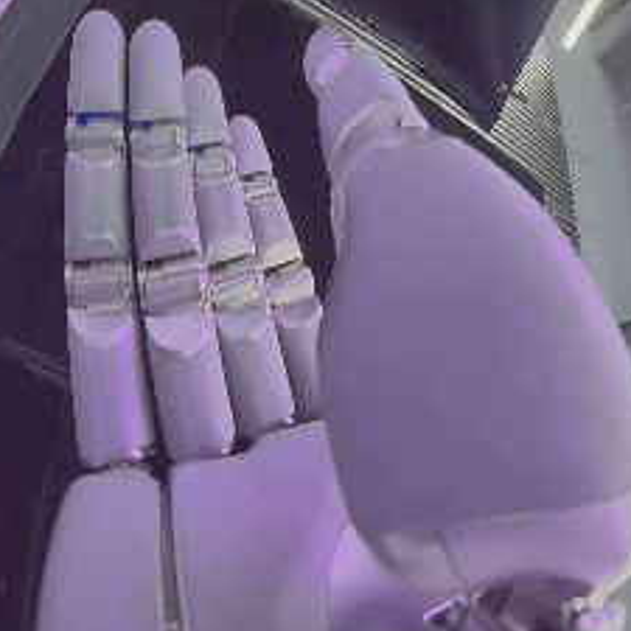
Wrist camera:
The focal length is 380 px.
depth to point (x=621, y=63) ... 77.3 in
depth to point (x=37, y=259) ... 24.2 in
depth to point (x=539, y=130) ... 57.3 in
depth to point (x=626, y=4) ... 70.2 in
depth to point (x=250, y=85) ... 30.3 in
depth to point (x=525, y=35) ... 34.4 in
